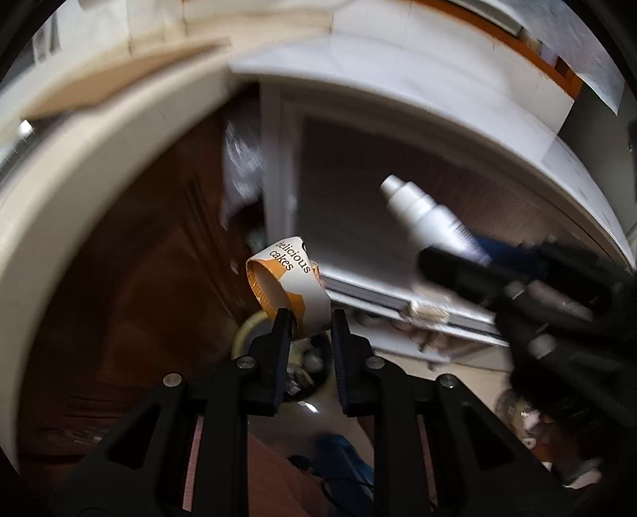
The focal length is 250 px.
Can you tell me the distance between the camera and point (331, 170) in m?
0.23

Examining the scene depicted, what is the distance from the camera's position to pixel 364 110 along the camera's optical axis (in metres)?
0.16

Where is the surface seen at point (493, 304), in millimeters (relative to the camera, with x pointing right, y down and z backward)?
(85, 25, -91)

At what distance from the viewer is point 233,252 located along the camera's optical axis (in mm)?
357

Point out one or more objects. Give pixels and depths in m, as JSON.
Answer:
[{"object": "cake cup", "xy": [287, 286], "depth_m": 0.112}]

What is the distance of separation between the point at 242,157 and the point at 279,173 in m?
0.04

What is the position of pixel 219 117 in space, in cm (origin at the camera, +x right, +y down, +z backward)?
(-8.8, -12.6, -19.4)

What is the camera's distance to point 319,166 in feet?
0.76

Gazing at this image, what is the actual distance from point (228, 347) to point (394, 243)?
0.42m

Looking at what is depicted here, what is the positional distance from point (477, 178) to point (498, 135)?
4.8cm

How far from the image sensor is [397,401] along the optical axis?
6.1 cm

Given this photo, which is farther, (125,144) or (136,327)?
(136,327)

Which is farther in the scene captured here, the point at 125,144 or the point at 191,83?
the point at 191,83

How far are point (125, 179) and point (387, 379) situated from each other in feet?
0.56

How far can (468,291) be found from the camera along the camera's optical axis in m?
0.10

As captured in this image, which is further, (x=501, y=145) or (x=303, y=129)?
(x=303, y=129)

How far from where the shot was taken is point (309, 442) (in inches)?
22.29

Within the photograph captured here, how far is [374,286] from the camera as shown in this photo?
378 mm
